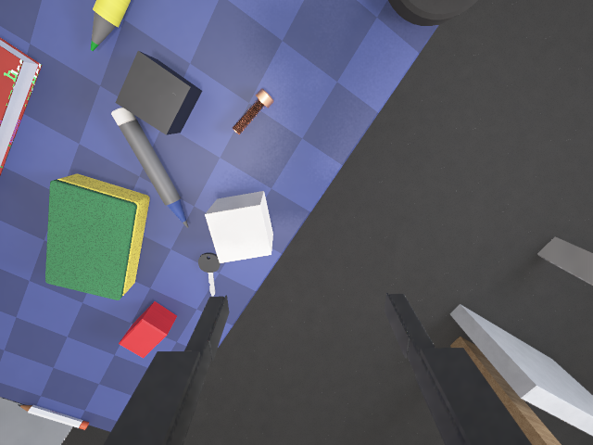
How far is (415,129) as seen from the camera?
3.540 ft

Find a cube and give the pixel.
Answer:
[240, 227]

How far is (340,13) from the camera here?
23.6 centimetres

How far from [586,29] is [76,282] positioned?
5.325ft

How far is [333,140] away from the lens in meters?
0.273

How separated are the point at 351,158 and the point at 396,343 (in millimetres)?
1016

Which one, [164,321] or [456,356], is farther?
[164,321]

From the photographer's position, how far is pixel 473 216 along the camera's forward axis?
4.013ft

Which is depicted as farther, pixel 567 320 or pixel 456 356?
pixel 567 320

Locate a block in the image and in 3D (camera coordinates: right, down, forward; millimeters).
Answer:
(157, 95), at (-111, -102, 221)

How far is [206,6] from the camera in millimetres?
230

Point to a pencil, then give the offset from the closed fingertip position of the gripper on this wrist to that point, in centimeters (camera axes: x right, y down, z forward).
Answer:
(55, 416), offset (-34.2, 21.7, 20.2)

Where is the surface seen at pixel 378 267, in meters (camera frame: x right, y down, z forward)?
(0.385, 0.211, 1.296)

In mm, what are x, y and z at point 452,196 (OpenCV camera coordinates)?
(671, -113, 1185)

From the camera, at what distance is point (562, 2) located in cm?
95.0

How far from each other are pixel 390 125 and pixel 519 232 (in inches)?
31.55

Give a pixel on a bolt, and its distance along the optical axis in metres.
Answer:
(253, 110), 0.250 metres

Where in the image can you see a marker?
[149, 161]

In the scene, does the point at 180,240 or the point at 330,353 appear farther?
the point at 330,353

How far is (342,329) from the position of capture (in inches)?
55.85

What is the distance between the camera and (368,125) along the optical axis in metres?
0.270

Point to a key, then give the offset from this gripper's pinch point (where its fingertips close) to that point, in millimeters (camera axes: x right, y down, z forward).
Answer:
(209,268), offset (-105, 0, 133)

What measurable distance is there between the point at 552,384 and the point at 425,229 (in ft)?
2.533
